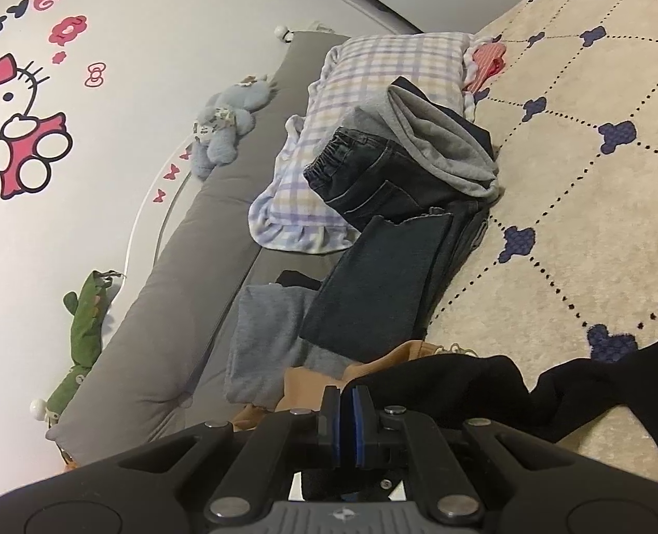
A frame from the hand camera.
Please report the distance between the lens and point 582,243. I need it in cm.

Point 582,243 sits about 35 cm away.

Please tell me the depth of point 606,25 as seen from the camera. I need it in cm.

45 cm, roughly.

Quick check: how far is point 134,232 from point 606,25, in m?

Just about 1.12 m.

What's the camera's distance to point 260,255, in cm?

It's 80 cm away.

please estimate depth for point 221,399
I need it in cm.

67 cm from the camera.

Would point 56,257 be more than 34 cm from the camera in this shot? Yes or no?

Yes

